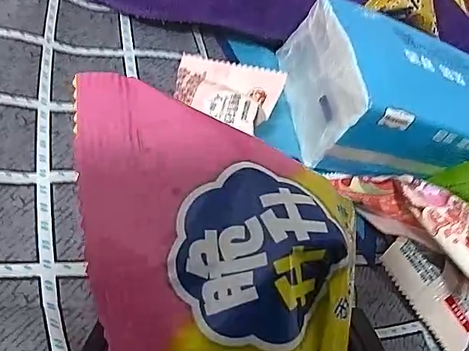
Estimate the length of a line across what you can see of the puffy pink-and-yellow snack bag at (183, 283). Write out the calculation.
True span ≈ 5.1 cm
Opposite edges: (93, 293), (352, 267)
Apparent span = √((352 − 93)² + (293 − 267)²) = 260 px
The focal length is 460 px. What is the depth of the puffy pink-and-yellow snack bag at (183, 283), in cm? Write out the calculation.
Depth = focal length × true span / apparent span = 460 × 5.1 / 260 = 9.0 cm
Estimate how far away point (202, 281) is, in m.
0.082
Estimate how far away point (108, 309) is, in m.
0.083
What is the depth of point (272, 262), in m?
0.082
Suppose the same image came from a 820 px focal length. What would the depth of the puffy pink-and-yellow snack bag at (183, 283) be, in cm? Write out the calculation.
Depth = focal length × true span / apparent span = 820 × 5.1 / 260 = 16.1 cm
